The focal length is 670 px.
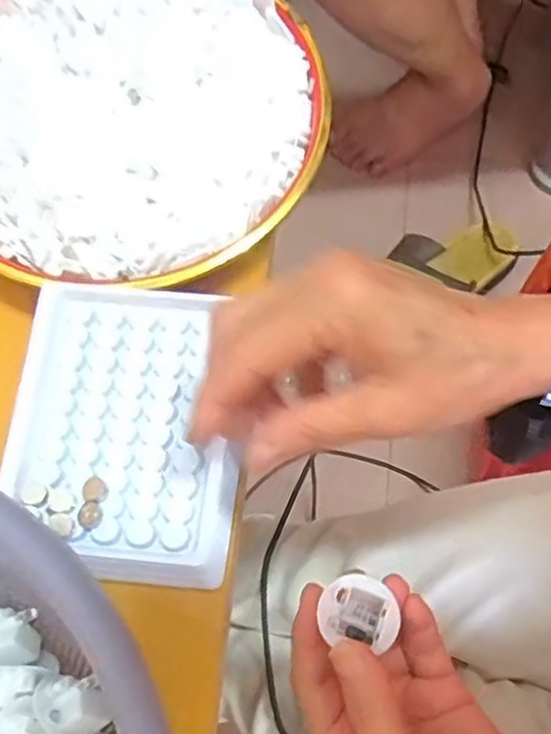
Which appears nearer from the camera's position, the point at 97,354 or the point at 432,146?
the point at 97,354

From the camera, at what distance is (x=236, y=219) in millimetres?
385

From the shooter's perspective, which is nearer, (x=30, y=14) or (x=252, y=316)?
(x=252, y=316)

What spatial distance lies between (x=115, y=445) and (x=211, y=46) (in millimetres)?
233

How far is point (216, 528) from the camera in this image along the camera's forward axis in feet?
0.958

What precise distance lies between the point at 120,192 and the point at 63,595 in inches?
9.60

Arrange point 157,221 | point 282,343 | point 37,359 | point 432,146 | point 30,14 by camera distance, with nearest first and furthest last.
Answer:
point 282,343 → point 37,359 → point 157,221 → point 30,14 → point 432,146

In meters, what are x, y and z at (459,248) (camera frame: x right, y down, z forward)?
(0.256, -0.149, 0.966)

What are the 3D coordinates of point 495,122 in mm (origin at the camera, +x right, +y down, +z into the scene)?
(350, -359, 1150)

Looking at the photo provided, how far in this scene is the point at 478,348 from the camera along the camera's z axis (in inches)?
9.41

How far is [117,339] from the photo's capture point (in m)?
0.341

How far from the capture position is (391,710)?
0.218 m

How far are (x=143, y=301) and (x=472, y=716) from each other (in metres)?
0.246

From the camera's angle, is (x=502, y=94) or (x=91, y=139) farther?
(x=502, y=94)

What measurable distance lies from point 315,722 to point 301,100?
329mm

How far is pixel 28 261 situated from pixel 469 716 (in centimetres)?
31.4

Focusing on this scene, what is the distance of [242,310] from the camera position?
0.256 m

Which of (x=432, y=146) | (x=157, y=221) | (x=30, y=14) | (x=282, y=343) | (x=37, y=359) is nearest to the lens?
(x=282, y=343)

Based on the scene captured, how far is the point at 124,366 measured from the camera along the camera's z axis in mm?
335

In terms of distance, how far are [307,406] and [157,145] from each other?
0.212m

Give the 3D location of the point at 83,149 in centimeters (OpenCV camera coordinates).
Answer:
(-9.7, -10.4, 40.3)

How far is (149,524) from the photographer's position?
0.294m

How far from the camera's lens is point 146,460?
0.310 metres
